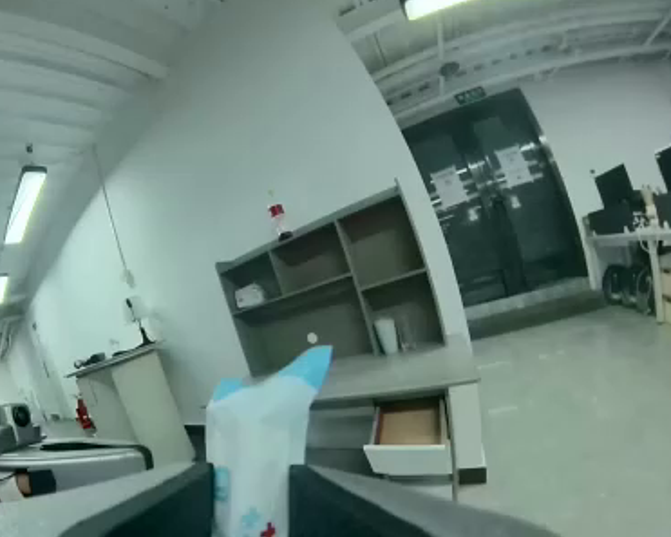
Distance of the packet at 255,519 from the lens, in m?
0.073 meters
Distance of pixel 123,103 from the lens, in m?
1.645 meters
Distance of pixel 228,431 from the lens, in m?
0.082 meters
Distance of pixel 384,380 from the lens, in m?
0.788 meters
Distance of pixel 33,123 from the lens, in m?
1.170 meters
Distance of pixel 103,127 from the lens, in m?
1.715 meters
